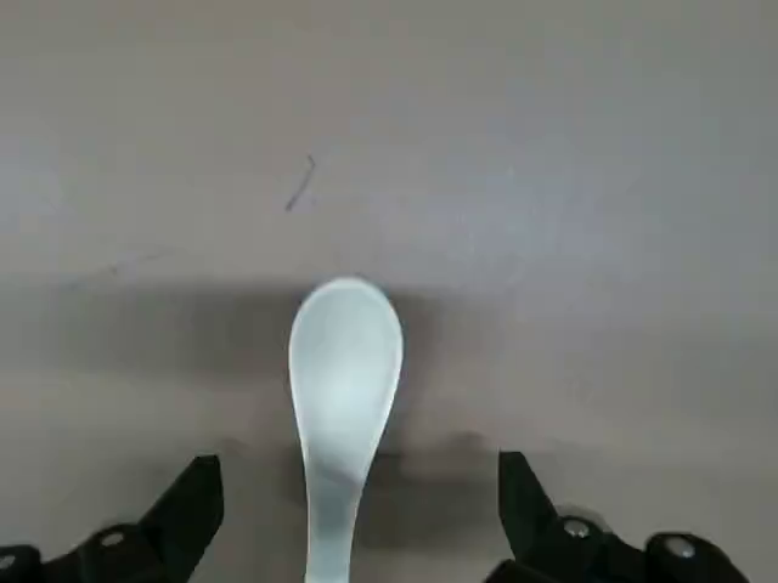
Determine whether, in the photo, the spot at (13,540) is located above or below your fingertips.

Below.

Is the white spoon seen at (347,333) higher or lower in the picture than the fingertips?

Higher.

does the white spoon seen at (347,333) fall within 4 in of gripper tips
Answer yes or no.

Yes.

